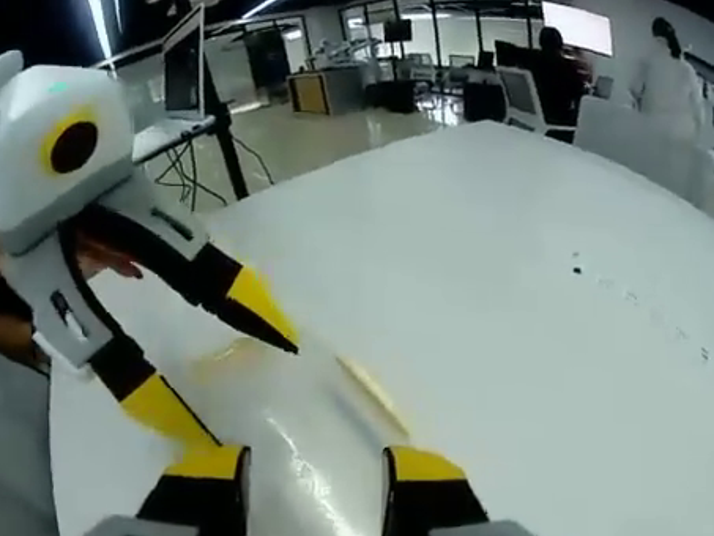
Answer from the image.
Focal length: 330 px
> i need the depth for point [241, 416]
Roughly 23.0 centimeters
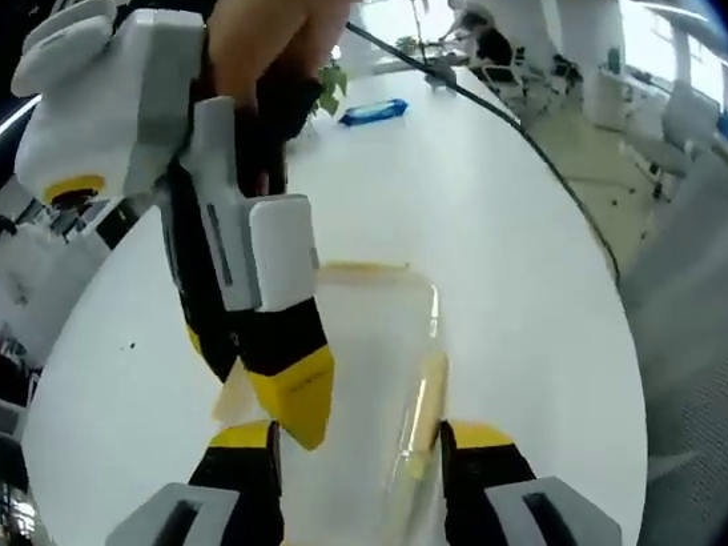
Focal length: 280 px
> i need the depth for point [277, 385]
Roughly 8.4 centimeters
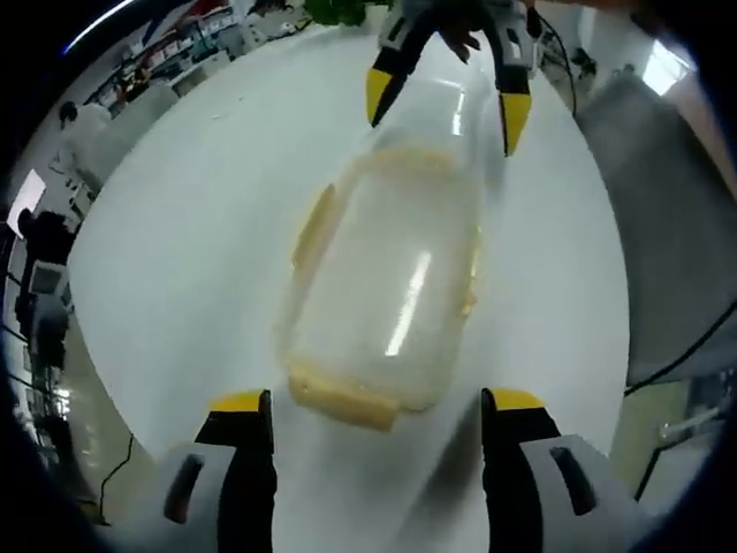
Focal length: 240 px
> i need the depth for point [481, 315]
Roughly 14.5 centimeters
